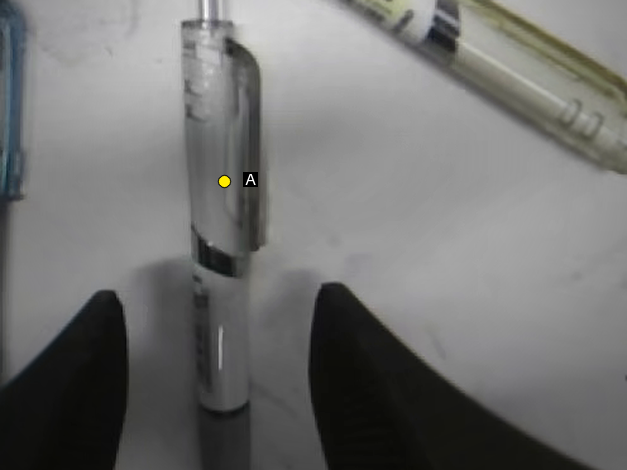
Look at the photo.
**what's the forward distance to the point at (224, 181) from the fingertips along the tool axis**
~1.5 cm

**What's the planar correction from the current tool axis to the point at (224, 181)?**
0.1 cm right, then 2.7 cm up

